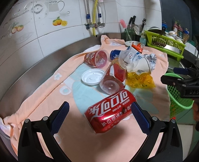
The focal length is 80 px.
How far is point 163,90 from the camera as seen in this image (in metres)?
0.216

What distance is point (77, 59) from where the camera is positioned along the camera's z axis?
41.6cm

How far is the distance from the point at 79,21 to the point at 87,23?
0.086 meters

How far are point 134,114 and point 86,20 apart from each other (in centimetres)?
63.3

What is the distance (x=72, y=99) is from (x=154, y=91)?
285 millimetres

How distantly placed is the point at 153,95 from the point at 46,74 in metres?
0.458

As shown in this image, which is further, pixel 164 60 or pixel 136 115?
pixel 164 60

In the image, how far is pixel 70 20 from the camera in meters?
0.334

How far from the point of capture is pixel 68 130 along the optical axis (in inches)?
6.16

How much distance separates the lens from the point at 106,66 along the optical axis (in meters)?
0.368

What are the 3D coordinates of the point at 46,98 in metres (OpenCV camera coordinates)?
(-0.209, 0.071, 0.241)

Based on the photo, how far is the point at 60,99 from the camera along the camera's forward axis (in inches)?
9.32

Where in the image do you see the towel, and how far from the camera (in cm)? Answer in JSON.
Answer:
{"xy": [49, 87], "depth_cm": 26.7}

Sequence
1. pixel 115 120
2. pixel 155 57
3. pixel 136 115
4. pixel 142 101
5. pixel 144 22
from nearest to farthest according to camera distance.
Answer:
pixel 136 115, pixel 115 120, pixel 142 101, pixel 155 57, pixel 144 22

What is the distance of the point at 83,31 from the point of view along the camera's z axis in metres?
0.464

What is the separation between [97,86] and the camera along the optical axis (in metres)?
0.274

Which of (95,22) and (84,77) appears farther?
(95,22)

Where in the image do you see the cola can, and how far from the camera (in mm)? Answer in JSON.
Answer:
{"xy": [110, 110], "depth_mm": 131}

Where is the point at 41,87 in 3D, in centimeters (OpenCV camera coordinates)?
(-25.7, 2.9, 25.9)
